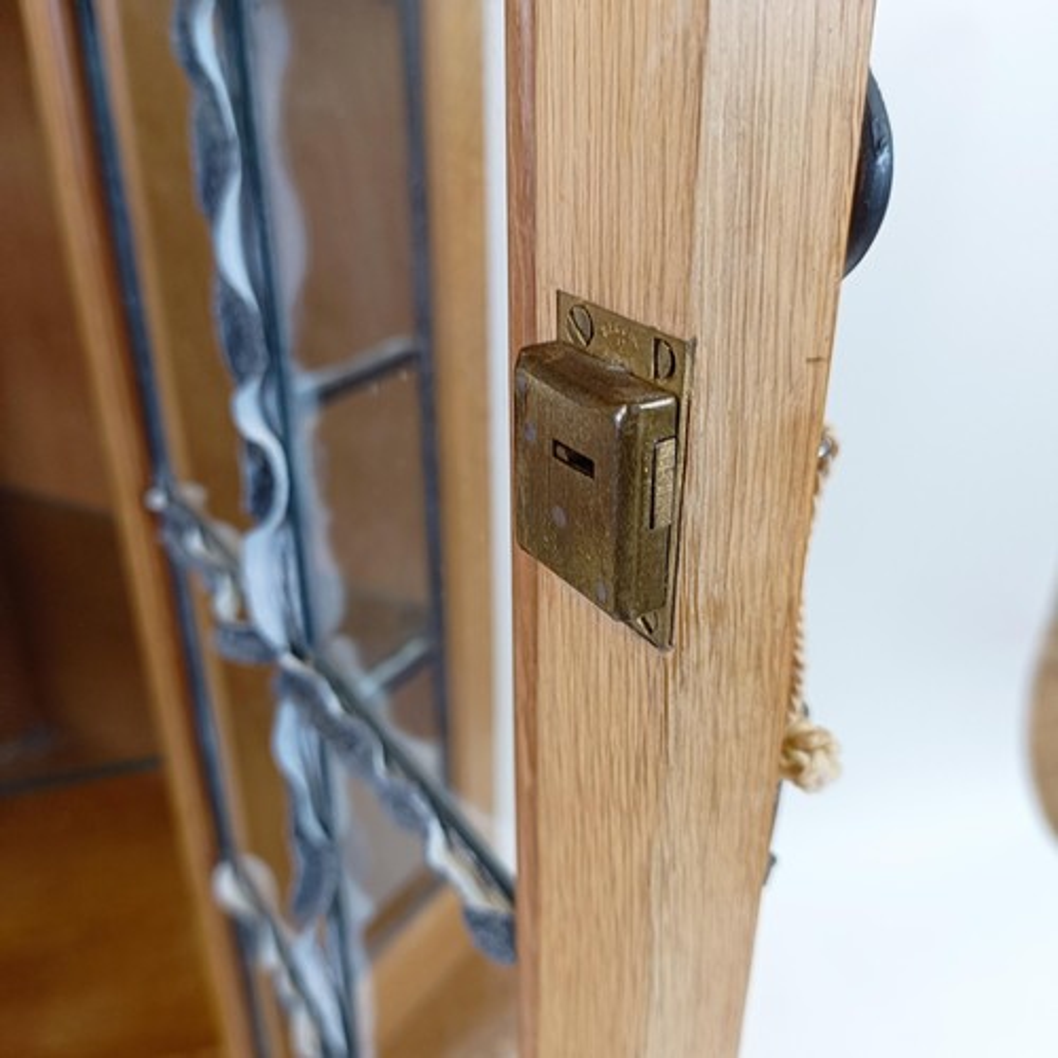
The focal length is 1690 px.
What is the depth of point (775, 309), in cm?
29.3
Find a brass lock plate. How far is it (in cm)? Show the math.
Pixel: (604, 462)
Edges: (582, 301), (621, 618)
Apparent span = sqrt((621 - 582)^2 + (618 - 301)^2) = 319 px
Actual span ≈ 5.8 cm
Distance from the camera = focal length * actual span / apparent span = 1690 * 5.8 / 319 = 30.7 cm
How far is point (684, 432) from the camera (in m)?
0.299
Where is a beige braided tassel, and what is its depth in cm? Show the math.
Pixel: (800, 733)
Edges: (805, 788), (826, 428)
Apparent span = sqrt((826 - 805)^2 + (788 - 428)^2) = 361 px
Actual span ≈ 7.9 cm
Distance from the camera = focal length * actual span / apparent span = 1690 * 7.9 / 361 = 37.0 cm
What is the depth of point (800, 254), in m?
0.290
